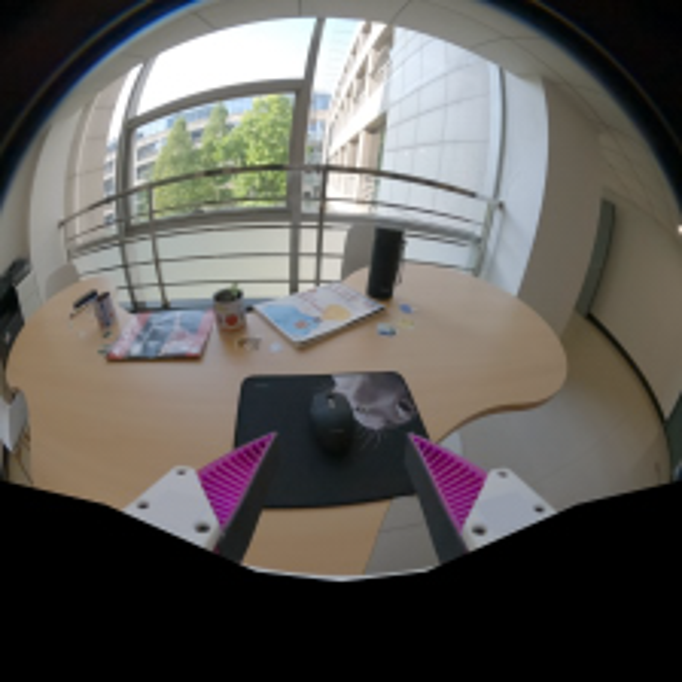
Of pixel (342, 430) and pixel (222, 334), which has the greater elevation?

Pixel (342, 430)

